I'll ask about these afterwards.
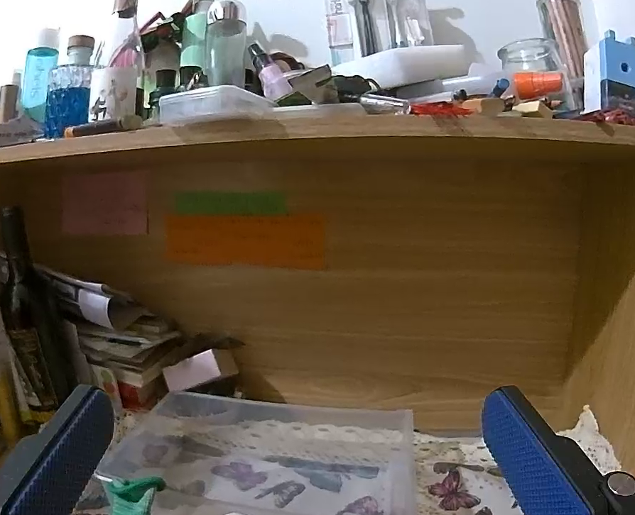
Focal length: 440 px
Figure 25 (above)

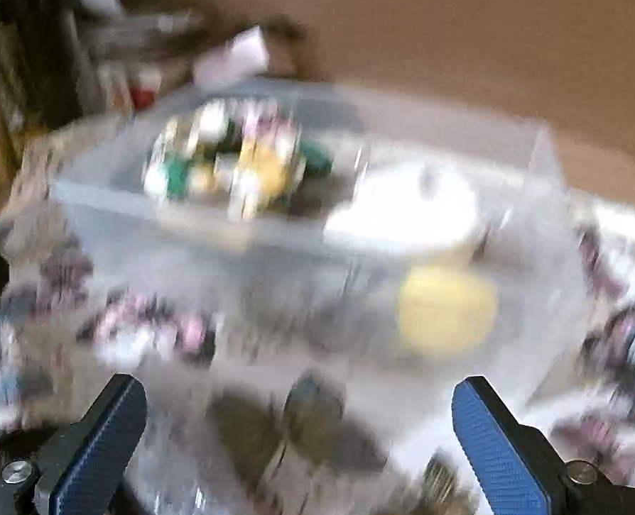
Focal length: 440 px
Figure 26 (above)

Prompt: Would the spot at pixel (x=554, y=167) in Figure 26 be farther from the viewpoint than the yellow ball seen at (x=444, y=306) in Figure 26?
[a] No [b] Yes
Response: [b]

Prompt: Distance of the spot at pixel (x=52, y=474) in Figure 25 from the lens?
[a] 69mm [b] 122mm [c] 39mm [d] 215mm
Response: [a]

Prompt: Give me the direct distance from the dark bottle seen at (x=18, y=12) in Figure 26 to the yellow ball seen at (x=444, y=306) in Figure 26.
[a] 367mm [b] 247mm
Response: [a]

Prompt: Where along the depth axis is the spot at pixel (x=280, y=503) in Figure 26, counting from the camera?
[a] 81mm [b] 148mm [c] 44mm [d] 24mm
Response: [b]

